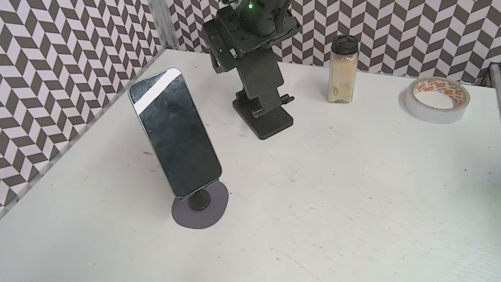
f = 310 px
[request] Which vertical rule-of-thirds line is the phone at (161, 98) farther from: left or right?
[reply] right
[request] To drag the phone toward the middle of the image, which side of it do you hold, left or right?
[reply] right
